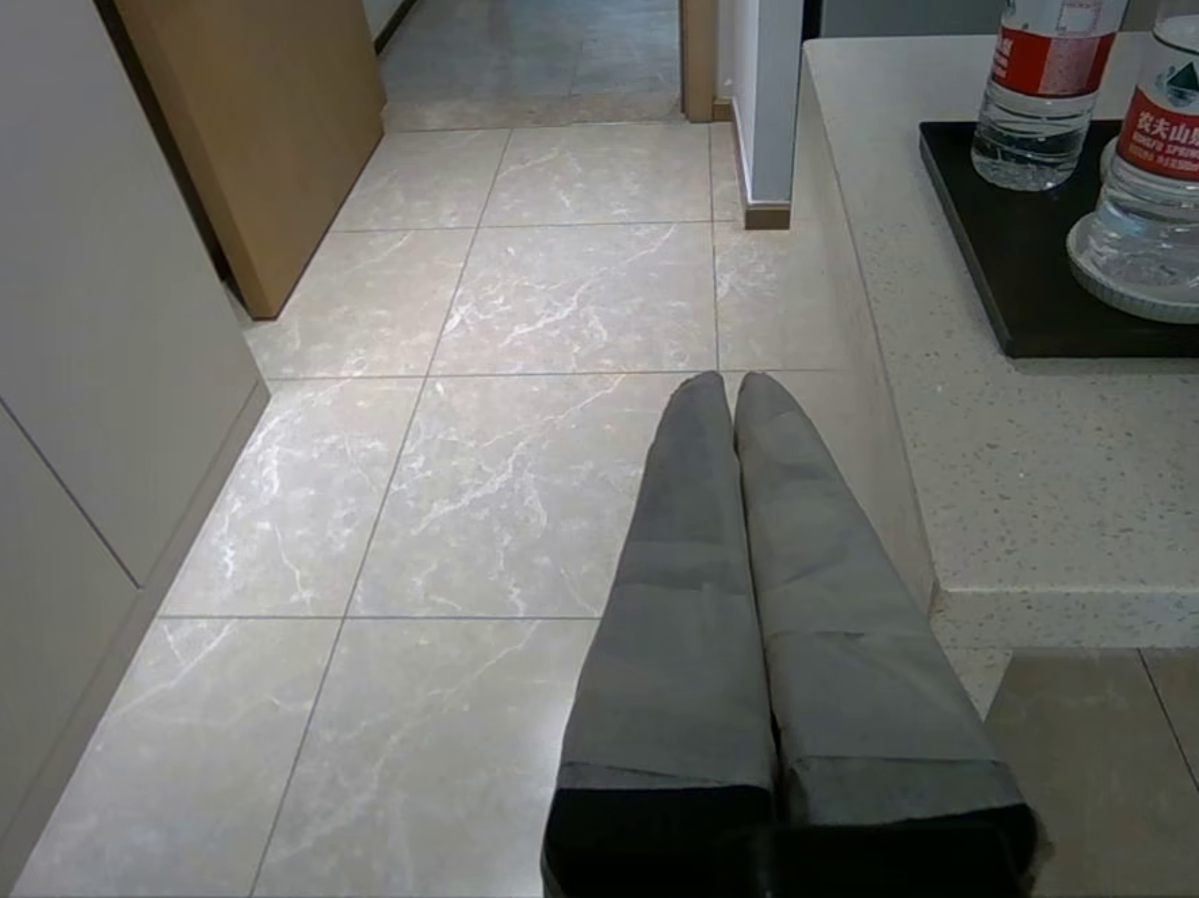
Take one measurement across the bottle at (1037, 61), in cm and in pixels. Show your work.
Physical span ≈ 6.1 cm
Endpoints: (996, 51), (1101, 77)
Apparent span = √((1101 - 996)² + (77 - 51)²) = 108 px
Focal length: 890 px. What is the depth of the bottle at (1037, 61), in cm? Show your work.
Distance from the camera = focal length × physical span / apparent span = 890 × 6.1 / 108 = 50.3 cm
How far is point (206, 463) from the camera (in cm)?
157.1
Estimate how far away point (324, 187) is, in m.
2.38
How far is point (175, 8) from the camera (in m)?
1.66
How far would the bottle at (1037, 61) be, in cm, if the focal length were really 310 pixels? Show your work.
Distance from the camera = focal length × physical span / apparent span = 310 × 6.1 / 108 = 17.5 cm
